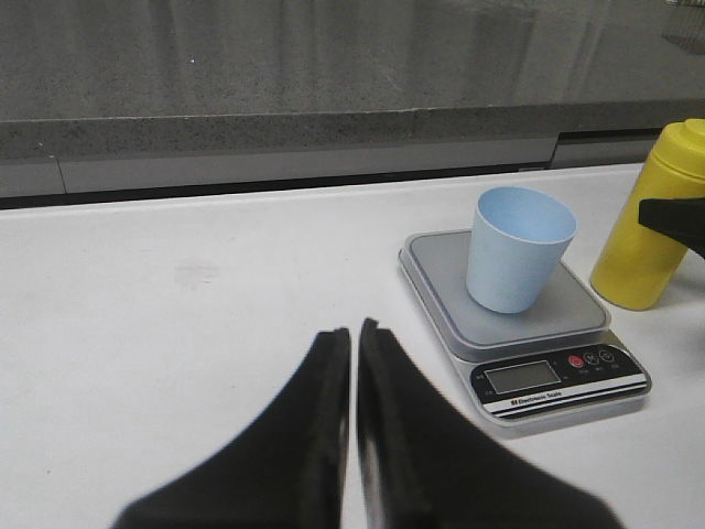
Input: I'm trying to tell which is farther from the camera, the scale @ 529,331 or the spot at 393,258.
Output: The spot at 393,258.
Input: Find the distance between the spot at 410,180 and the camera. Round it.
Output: 69 cm.
